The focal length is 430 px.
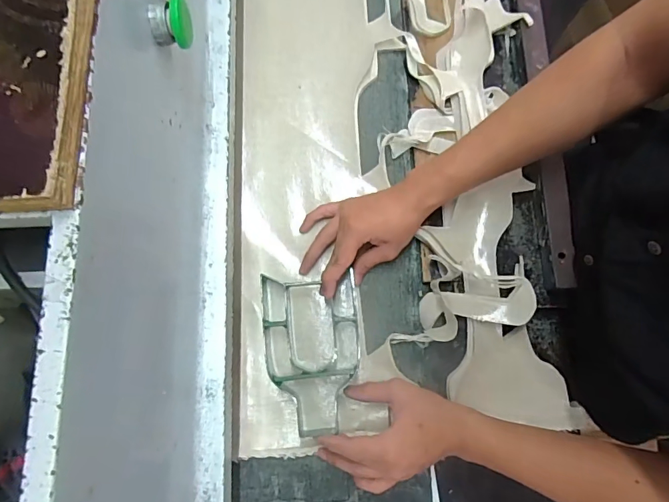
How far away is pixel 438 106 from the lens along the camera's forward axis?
1.800ft

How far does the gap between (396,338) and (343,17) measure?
1.462ft

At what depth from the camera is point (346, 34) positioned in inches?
23.25

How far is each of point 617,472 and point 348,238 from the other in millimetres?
317

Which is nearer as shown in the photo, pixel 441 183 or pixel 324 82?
pixel 441 183

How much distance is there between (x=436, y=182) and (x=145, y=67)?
0.302 metres

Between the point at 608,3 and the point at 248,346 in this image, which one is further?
the point at 608,3

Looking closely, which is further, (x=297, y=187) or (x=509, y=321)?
(x=297, y=187)

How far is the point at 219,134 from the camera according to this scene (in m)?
0.456

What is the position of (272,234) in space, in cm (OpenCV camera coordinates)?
(-7.6, -2.0, 52.5)

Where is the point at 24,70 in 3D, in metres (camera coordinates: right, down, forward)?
(-0.168, -0.098, 0.232)

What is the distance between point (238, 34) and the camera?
0.506m

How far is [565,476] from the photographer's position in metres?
0.384

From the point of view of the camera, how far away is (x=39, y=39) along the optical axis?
23.4 cm

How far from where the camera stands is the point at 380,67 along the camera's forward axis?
57.3cm

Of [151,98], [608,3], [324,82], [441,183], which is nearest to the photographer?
[151,98]

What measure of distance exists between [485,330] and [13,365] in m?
0.482

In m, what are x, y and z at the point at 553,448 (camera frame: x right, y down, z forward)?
(0.203, 0.183, 0.397)

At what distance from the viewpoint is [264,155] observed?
54.9 centimetres

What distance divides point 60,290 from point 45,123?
8.7 centimetres

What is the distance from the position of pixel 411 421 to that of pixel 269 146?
1.199ft

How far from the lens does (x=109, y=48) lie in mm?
347

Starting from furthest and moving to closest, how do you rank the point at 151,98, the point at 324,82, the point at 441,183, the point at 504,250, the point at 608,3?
the point at 608,3 → the point at 324,82 → the point at 504,250 → the point at 441,183 → the point at 151,98
